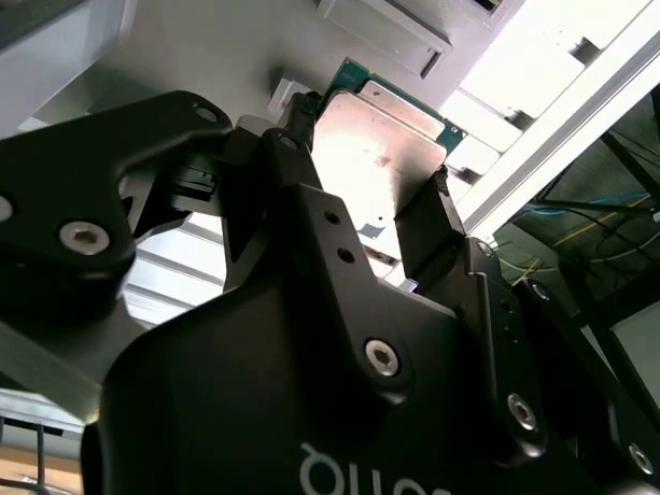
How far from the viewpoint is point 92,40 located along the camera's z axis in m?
0.154

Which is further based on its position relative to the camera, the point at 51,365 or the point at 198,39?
the point at 198,39

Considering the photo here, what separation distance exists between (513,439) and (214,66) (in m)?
0.189

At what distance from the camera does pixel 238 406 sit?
61 millimetres

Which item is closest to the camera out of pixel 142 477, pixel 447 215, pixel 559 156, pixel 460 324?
pixel 142 477

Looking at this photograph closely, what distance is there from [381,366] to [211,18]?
0.174 meters

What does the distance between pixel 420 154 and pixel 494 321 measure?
0.251 ft

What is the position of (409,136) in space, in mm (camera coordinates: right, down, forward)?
(28, -39, 149)

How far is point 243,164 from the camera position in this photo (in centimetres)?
11.2

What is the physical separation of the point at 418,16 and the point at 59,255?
0.559 feet

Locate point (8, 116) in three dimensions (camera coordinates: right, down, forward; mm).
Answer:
(-85, -34, 112)

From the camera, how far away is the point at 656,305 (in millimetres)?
1068

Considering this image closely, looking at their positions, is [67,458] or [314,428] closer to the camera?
[314,428]

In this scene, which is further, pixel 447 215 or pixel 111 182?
pixel 447 215

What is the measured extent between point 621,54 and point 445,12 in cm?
9.0

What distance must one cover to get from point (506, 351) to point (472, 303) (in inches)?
0.67

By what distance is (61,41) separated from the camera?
0.132 metres

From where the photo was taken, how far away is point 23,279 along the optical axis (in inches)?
2.38

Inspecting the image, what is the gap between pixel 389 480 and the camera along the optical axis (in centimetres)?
6.3

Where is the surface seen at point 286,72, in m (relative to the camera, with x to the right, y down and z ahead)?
(-0.020, -0.081, 0.197)

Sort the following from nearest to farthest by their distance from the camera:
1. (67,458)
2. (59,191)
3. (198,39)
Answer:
(59,191) → (198,39) → (67,458)

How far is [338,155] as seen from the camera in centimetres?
14.8

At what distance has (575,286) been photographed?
131.3 cm
